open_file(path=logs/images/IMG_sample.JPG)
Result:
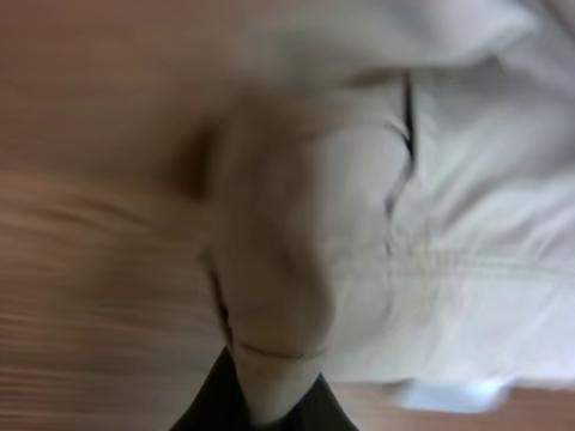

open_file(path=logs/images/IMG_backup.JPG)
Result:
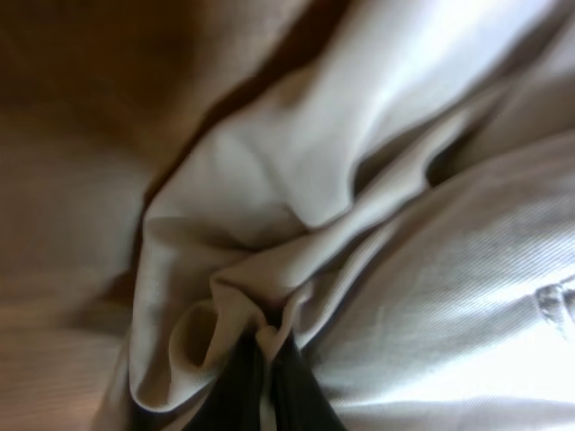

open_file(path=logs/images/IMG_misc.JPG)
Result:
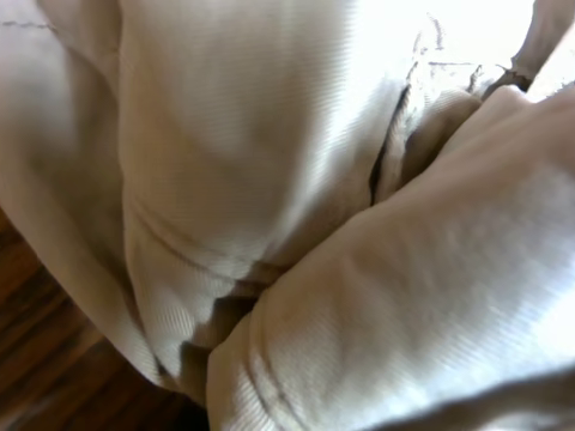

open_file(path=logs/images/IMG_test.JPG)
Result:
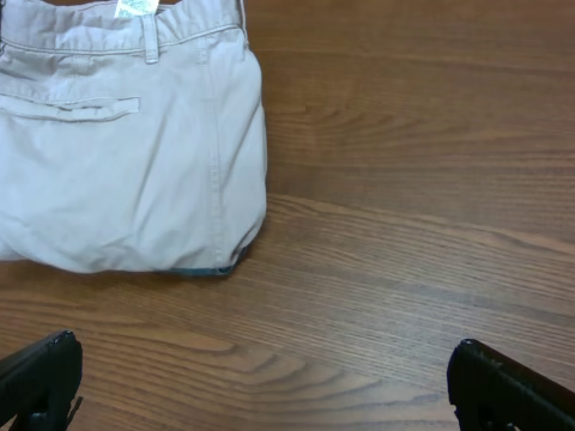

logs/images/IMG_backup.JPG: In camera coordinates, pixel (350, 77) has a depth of eight centimetres.
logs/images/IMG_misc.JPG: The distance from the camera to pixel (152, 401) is ten centimetres.
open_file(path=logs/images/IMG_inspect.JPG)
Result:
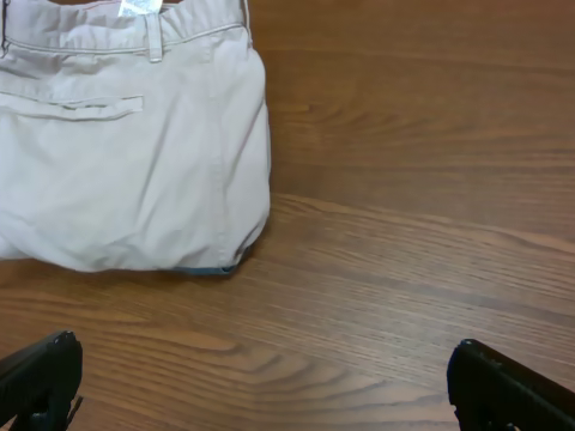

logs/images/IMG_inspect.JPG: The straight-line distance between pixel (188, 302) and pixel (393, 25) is forty-three centimetres.
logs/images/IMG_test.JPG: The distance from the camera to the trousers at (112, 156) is thirty-two centimetres.
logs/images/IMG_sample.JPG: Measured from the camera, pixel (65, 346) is fifteen centimetres away.
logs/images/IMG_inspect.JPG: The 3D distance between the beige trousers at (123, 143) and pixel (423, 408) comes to thirty-four centimetres.
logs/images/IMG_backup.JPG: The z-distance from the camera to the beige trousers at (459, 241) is ten centimetres.
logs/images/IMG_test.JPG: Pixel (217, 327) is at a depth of thirty-seven centimetres.
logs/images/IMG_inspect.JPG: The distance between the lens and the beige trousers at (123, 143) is thirty-two centimetres.
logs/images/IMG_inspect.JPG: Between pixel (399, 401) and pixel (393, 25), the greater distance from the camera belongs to pixel (393, 25).
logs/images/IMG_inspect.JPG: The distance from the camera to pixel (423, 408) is thirty-three centimetres.
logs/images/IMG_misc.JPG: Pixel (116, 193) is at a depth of nine centimetres.
